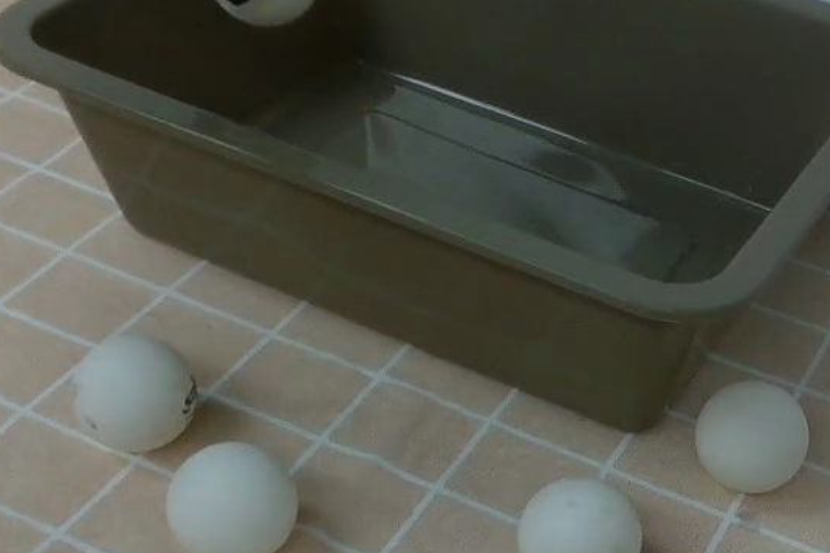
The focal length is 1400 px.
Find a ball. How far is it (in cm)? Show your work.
Pixel: (579, 518)
Opposite edges: (519, 539), (641, 539)
Size in pixels = 641 - 519 = 122 px
Real size ≈ 3.9 cm
Depth = focal length * real size / size in pixels = 1400 * 3.9 / 122 = 44.8 cm
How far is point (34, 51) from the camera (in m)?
0.51
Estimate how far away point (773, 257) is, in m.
0.46
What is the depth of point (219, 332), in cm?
54.0
